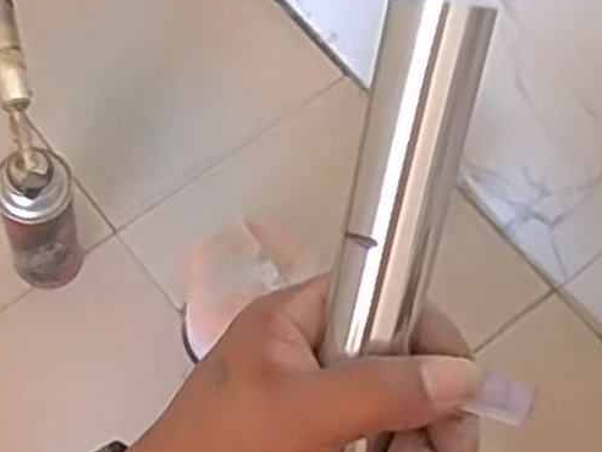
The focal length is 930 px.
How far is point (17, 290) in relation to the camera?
88.3 cm

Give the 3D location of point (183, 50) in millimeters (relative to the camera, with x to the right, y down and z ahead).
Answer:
(-124, -178, 977)

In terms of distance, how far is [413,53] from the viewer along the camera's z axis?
0.303m

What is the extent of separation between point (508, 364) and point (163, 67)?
1.460 feet

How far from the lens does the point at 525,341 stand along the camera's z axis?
37.21 inches

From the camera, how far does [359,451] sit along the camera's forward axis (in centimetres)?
33.0

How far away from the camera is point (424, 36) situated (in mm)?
301

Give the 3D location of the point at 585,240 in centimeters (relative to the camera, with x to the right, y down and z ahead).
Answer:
(23.9, 1.7, 89.0)

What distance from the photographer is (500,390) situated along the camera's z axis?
1.033 feet

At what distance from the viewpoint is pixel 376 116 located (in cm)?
30.9

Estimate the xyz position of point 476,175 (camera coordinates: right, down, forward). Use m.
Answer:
(0.160, -0.045, 0.959)

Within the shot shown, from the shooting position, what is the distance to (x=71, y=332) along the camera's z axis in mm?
881

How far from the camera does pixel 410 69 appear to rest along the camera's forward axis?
0.997ft

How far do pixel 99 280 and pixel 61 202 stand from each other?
16.5cm
